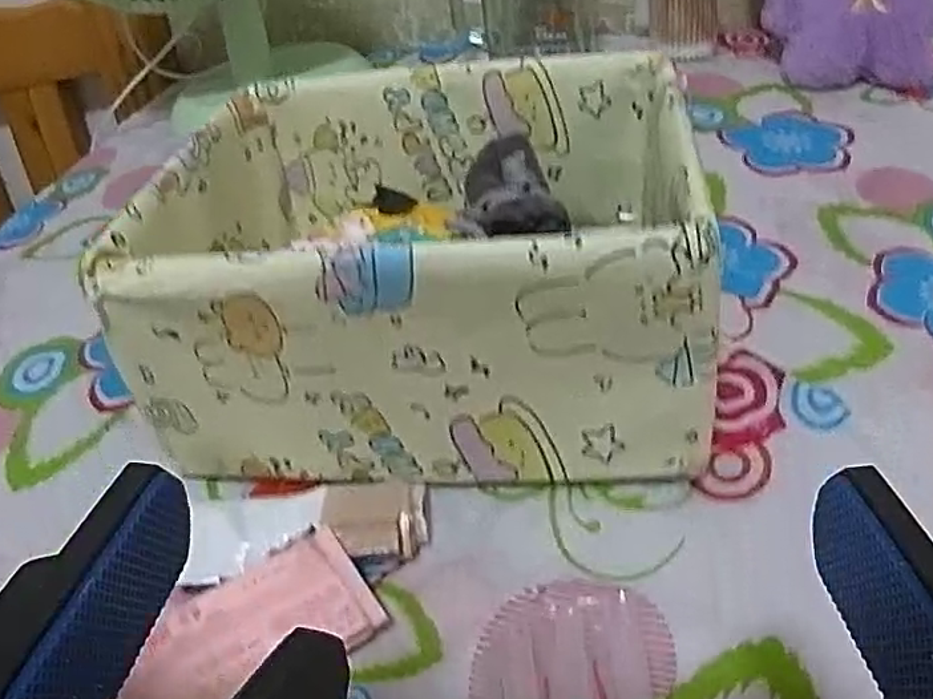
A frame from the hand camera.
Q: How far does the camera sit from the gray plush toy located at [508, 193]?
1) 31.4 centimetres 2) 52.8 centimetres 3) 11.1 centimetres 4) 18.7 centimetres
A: 1
